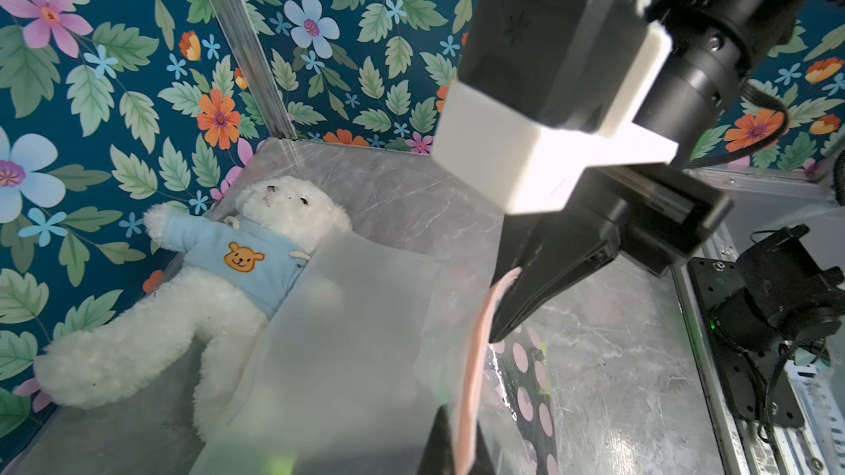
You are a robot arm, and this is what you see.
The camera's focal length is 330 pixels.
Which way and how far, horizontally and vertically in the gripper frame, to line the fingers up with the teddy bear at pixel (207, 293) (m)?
left by 0.269 m and down by 0.126 m

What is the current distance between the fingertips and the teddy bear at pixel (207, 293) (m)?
0.373 m

